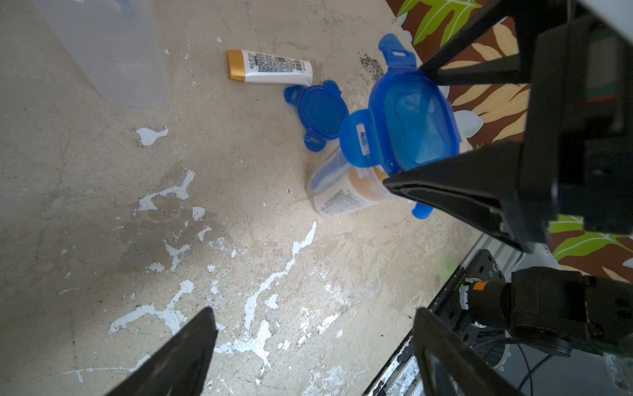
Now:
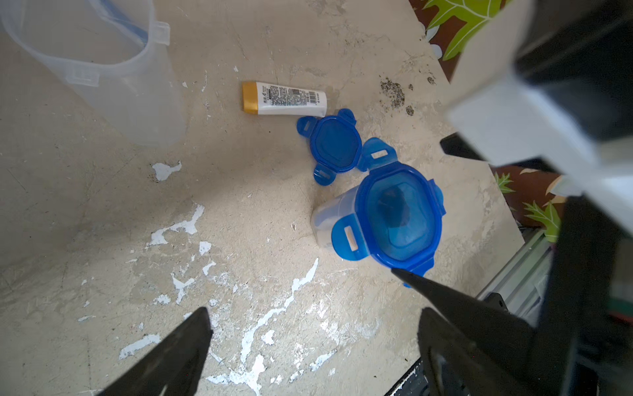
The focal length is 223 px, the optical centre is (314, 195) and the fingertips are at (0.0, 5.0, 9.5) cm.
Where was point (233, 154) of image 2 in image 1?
[222, 121]
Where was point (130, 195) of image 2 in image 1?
[113, 160]
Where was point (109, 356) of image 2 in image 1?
[97, 331]
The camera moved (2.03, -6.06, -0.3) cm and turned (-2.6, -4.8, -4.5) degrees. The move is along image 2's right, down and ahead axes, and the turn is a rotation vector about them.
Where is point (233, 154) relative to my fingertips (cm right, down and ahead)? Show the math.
In image 1: (222, 121)
Lens distortion: small
Corrected for the turn = (222, 121) rotated by (2.6, 4.8, 4.5) degrees = (248, 106)
Disparity in y = 106 - 154 = -48 px
Pixels from centre = 106 - 195 = -89 px
Depth = (focal length * move down - pixels from centre * move ahead) / disparity = (223 * (-6.06) - (-89) * (-0.3)) / (-48) = (-1351.38 - 26.7) / (-48) = -1378.08 / (-48) = 28.7 cm
Right of the camera ≈ -10.6 cm
Down from the camera ≈ -4.9 cm
From the fingertips = (right, down, depth) - fingertips = (-10.6, -4.9, 28.7) - (0.0, 5.0, 9.5) = (-10.6, -9.9, 19.2) cm
Between the fingers? no
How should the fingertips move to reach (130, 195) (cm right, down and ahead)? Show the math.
In image 1: (113, 160)
Lens distortion: small
Corrected for the turn = (113, 160) rotated by (2.6, 4.8, 4.5) degrees = (146, 138)
Disparity in y = 138 - 195 = -57 px
Pixels from centre = 138 - 195 = -57 px
Depth = (focal length * move down - pixels from centre * move ahead) / disparity = (223 * (-6.06) - (-57) * (-0.3)) / (-57) = (-1351.38 - 17.1) / (-57) = -1368.48 / (-57) = 24.0 cm
Right of the camera ≈ -20.0 cm
Down from the camera ≈ 0.0 cm
From the fingertips = (right, down, depth) - fingertips = (-20.0, 0.0, 24.0) - (0.0, 5.0, 9.5) = (-20.0, -5.0, 14.5) cm
Between the fingers? no
